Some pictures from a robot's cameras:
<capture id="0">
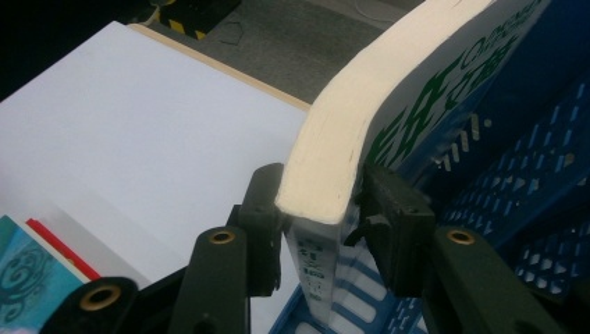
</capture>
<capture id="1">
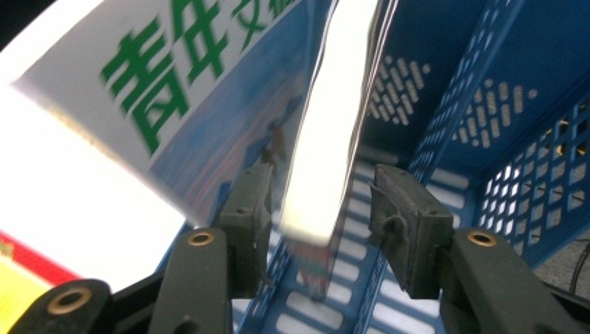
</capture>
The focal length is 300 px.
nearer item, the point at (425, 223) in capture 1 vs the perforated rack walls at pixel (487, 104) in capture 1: the point at (425, 223) in capture 1
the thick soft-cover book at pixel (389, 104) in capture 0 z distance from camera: 9 cm
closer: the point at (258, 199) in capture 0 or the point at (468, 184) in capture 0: the point at (258, 199) in capture 0
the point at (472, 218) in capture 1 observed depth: 32 cm
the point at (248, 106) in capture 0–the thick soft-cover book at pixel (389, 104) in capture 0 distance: 35 cm
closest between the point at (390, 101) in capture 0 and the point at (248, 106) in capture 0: the point at (390, 101) in capture 0
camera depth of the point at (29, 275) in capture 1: 33 cm
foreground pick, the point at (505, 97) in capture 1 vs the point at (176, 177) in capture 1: the point at (176, 177) in capture 1
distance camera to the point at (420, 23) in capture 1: 22 cm
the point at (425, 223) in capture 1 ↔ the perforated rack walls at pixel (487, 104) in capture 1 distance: 24 cm
